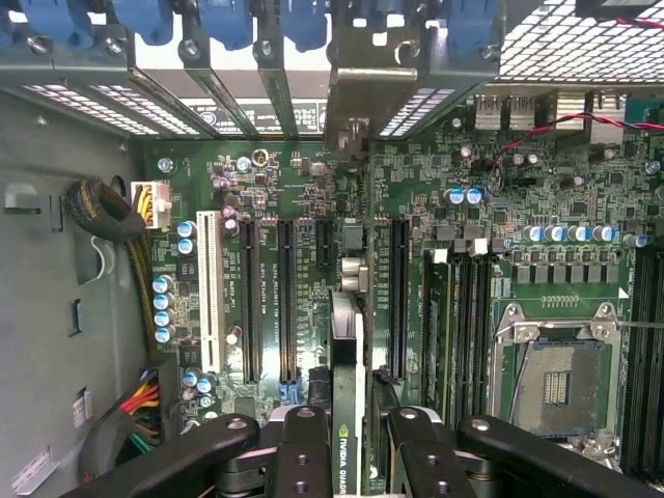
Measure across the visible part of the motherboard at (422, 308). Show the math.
Actual size ≈ 27.0 cm
Edges: (157, 322), (631, 297)
Size in pixels = √((631 - 157)² + (322 - 297)²) = 475 px
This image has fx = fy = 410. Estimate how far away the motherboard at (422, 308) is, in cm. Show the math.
Distance = focal length · actual size / size in pixels = 410 · 27.0 / 475 = 23.3 cm
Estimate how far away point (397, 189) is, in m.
0.225
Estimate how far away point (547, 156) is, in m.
0.225
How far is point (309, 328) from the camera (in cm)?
23.0
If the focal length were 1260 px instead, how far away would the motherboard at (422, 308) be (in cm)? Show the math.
Distance = focal length · actual size / size in pixels = 1260 · 27.0 / 475 = 71.6 cm
